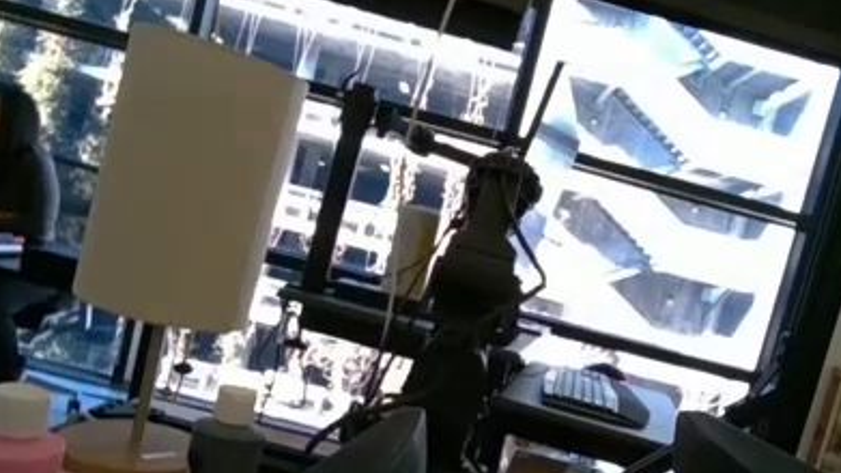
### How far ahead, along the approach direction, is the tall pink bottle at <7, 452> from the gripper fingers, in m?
0.207 m forward.

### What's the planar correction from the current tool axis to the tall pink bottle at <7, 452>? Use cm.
25.1 cm left, 12.7 cm down.

